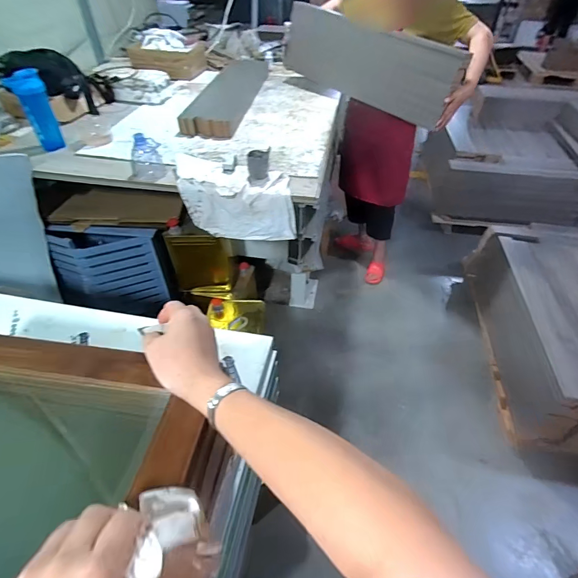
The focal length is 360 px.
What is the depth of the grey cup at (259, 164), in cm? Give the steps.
Edge pixels: (258, 149), (258, 181)
Actual size ≈ 9.6 cm
Size in the image = 181 − 149 = 32 px
Depth = focal length × actual size / size in the image = 360 × 9.6 / 32 = 108.0 cm
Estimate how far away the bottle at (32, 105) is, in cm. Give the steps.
Edge pixels: (16, 71), (57, 150)
Actual size ≈ 28.7 cm
Size in the image = √((57 − 16)² + (150 − 71)²) = 89 px
Depth = focal length × actual size / size in the image = 360 × 28.7 / 89 = 116.1 cm
